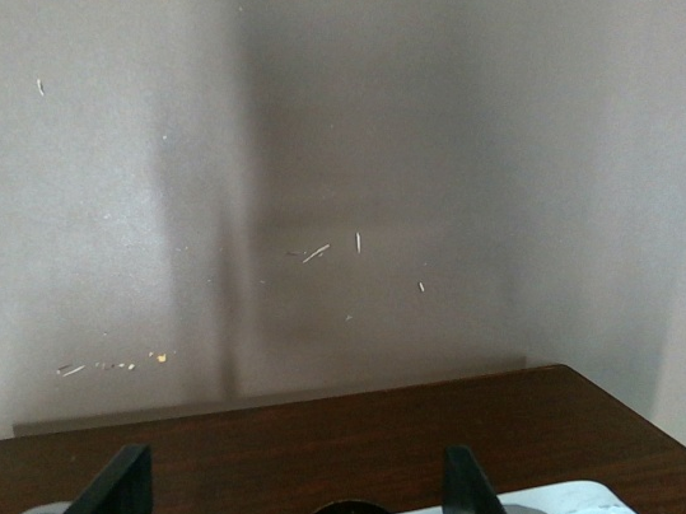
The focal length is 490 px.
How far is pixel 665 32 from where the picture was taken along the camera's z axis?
0.286 m

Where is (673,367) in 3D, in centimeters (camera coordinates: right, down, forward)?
(23.2, 7.7, 34.9)

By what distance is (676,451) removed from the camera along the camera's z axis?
0.750ft

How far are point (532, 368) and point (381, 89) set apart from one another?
19.9 cm

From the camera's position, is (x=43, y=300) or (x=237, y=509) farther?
(x=43, y=300)

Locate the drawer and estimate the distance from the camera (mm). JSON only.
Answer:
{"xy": [297, 465], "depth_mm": 220}

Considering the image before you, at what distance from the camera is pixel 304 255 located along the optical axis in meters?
0.267

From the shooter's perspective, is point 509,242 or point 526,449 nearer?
point 526,449

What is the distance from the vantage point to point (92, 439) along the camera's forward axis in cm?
24.1

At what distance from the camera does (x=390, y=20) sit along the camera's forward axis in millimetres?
250

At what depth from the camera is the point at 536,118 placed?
281mm

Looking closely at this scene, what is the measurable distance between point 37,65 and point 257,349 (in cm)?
17.3

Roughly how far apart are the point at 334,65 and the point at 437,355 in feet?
0.577

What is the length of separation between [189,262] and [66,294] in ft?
0.204

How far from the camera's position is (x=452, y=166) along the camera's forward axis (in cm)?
27.5

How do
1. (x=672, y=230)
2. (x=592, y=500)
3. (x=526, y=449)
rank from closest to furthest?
(x=592, y=500) → (x=526, y=449) → (x=672, y=230)

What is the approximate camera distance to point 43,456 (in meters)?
0.228

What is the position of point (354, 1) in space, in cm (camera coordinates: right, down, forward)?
(0.5, -12.4, 24.4)
